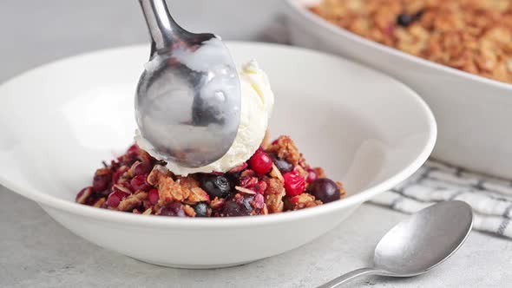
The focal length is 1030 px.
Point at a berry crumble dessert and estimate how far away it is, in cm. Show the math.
Pixel: (221, 178)
Edge pixels: (78, 193), (323, 170)
Size in pixels = sqrt((323 - 78)^2 + (193 - 170)^2) = 246 px
Real size ≈ 12.6 cm
Depth = focal length * real size / size in pixels = 1030 * 12.6 / 246 = 52.8 cm
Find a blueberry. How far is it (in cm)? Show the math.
Pixel: (237, 206)
Edge pixels: (219, 211), (253, 199)
Size in pixels = sqrt((253 - 219)^2 + (211 - 199)^2) = 36 px
Real size ≈ 1.8 cm
Depth = focal length * real size / size in pixels = 1030 * 1.8 / 36 = 51.5 cm
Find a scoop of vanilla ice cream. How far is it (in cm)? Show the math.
Pixel: (246, 126)
Edge pixels: (186, 174), (271, 89)
Size in pixels = sqrt((271 - 186)^2 + (174 - 89)^2) = 120 px
Real size ≈ 6.1 cm
Depth = focal length * real size / size in pixels = 1030 * 6.1 / 120 = 52.4 cm
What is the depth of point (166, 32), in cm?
50.8
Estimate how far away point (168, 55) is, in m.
0.50
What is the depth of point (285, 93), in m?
0.66
